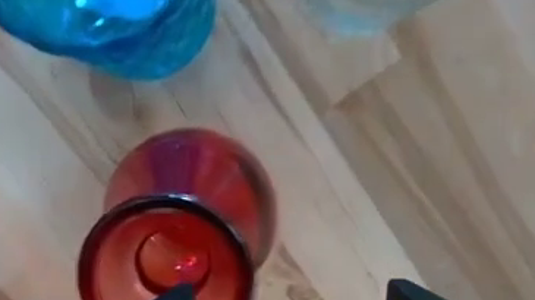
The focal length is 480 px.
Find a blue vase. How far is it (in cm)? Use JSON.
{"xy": [116, 12], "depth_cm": 11.8}
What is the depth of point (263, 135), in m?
0.210
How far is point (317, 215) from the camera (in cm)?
21.8
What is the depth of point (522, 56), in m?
0.204
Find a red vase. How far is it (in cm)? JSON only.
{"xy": [182, 231], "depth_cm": 11.7}
